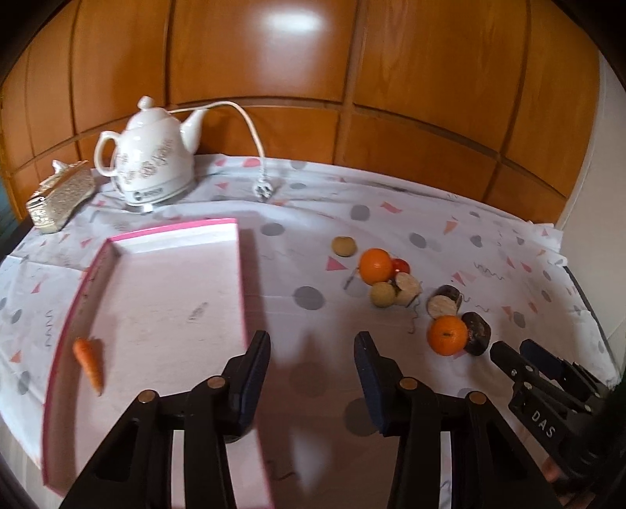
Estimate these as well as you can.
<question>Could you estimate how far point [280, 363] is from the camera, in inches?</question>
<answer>The camera is 7.1 inches from point [280, 363].</answer>
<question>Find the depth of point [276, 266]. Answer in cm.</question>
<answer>Close to 26.0 centimeters.</answer>
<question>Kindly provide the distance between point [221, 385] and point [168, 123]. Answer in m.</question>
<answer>About 0.407 meters, straight-line.</answer>
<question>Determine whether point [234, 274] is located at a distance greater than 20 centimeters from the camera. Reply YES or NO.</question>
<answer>YES</answer>
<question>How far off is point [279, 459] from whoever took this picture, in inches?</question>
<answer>About 4.9 inches from the camera.</answer>
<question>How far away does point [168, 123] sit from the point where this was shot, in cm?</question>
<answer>It's roughly 28.7 centimeters from the lens.</answer>
